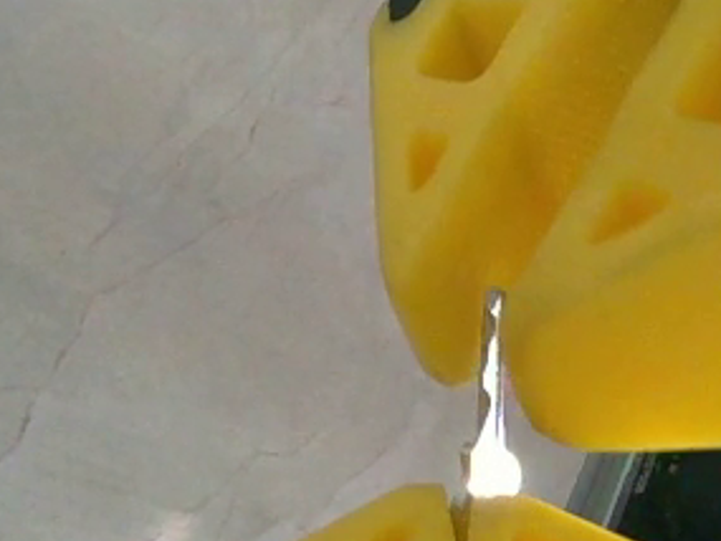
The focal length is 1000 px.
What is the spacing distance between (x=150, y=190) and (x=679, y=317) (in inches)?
12.20

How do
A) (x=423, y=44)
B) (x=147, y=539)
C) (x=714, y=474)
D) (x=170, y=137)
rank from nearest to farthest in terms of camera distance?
(x=423, y=44) → (x=147, y=539) → (x=170, y=137) → (x=714, y=474)

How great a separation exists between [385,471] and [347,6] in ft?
0.665

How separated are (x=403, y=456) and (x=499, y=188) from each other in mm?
349

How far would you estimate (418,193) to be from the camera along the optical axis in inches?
3.57

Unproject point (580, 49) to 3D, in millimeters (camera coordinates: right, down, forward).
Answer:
(22, -22, 95)

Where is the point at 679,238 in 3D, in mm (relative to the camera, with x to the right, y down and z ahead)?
(23, -2, 70)

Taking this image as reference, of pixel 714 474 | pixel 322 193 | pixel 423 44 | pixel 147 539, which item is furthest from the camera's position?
pixel 714 474

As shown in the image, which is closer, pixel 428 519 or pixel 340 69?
pixel 428 519

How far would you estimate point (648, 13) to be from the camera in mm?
101

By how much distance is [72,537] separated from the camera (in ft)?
1.091

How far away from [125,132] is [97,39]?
0.115ft

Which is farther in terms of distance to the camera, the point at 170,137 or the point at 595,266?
the point at 170,137

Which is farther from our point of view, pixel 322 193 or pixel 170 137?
pixel 322 193

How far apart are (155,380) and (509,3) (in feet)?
0.923

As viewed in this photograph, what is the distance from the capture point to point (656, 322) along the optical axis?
0.242 ft

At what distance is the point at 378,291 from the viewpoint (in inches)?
16.96

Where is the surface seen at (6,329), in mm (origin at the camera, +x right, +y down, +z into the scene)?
(-110, 18, 326)

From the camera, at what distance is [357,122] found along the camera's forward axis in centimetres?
43.6

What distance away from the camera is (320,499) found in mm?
398

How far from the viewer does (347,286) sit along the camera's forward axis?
16.55 inches

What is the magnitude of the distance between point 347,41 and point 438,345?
1.195ft

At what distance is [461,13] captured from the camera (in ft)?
0.336
